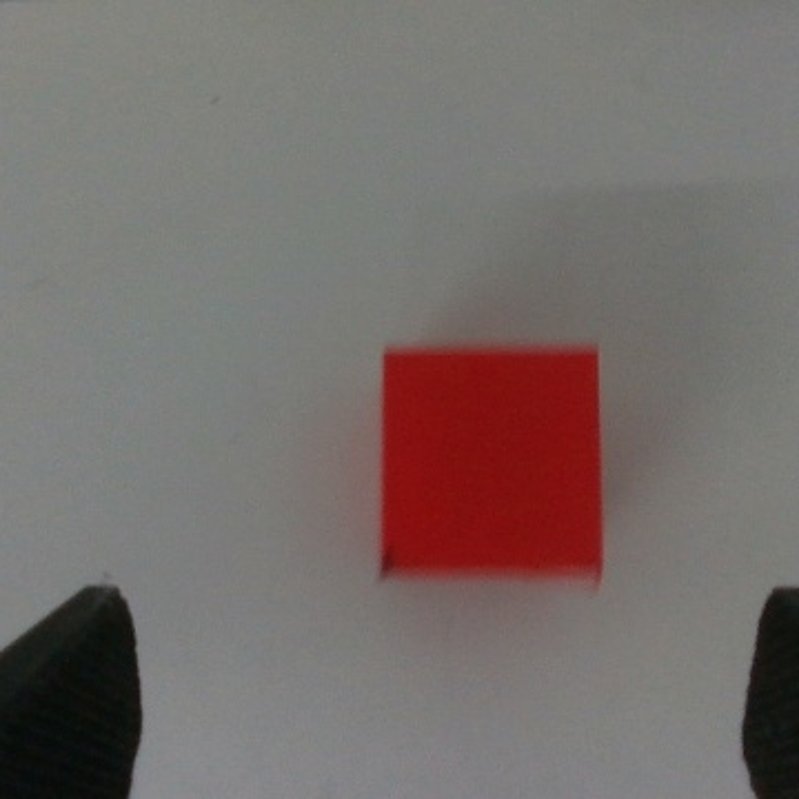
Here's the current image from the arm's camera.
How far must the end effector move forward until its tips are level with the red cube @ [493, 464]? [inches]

about 4.3 in

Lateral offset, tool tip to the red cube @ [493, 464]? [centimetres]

1.7 cm to the right

